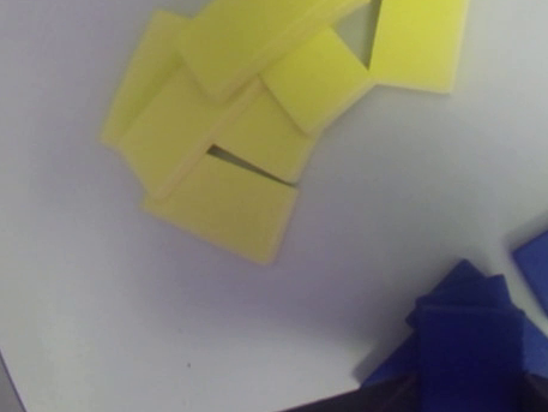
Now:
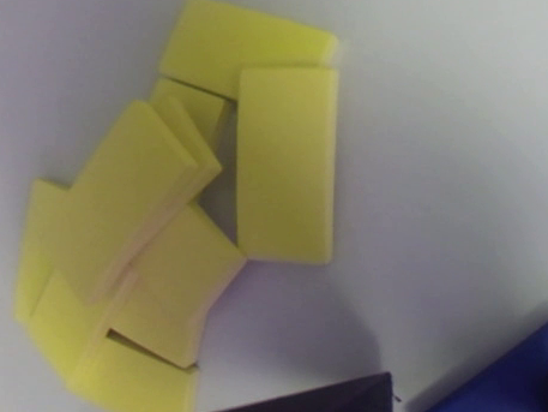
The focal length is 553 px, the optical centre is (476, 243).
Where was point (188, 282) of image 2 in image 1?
[317, 93]
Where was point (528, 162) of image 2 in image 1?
out of view
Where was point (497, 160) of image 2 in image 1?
out of view
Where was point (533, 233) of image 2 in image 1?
out of view
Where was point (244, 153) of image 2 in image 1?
out of view
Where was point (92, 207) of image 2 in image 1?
[242, 9]
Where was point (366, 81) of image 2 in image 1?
out of view
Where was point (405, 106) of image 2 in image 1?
out of view
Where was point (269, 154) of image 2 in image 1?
out of view
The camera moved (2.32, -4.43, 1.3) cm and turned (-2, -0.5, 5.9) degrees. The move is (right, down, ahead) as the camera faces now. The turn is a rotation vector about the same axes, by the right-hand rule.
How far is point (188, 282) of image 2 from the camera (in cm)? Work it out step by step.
In image 1: (317, 93)
Lens distortion: too large to triangulate
Depth ≈ 10.9 cm
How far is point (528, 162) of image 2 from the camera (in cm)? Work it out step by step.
In image 1: out of view, so can't triangulate
Depth ≈ 12.0 cm
